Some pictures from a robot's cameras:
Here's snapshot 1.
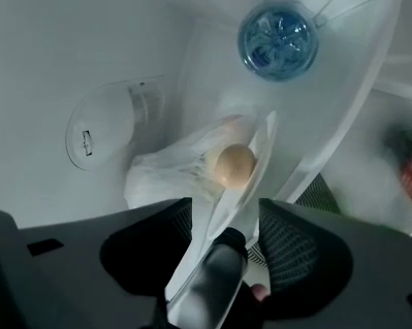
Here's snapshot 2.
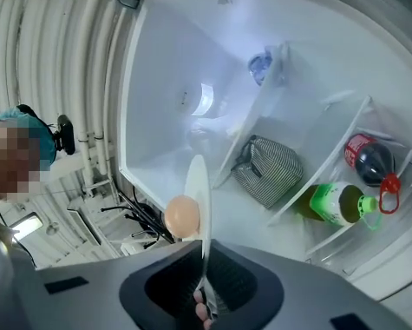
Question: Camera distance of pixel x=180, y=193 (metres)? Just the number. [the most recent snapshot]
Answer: 0.350

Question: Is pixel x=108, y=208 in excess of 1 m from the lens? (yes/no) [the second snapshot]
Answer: no

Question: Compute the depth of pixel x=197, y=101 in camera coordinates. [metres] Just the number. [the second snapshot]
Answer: 0.437

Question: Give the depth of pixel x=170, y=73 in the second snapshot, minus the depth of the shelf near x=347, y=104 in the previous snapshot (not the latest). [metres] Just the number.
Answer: 0.238

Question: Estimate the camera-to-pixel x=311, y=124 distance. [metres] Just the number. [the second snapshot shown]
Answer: 0.412

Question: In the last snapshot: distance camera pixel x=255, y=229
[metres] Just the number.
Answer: 0.322

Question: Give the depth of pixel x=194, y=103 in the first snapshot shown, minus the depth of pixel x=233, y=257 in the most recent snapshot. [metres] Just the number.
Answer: 0.278

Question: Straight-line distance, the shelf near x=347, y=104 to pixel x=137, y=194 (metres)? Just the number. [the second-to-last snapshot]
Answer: 0.277

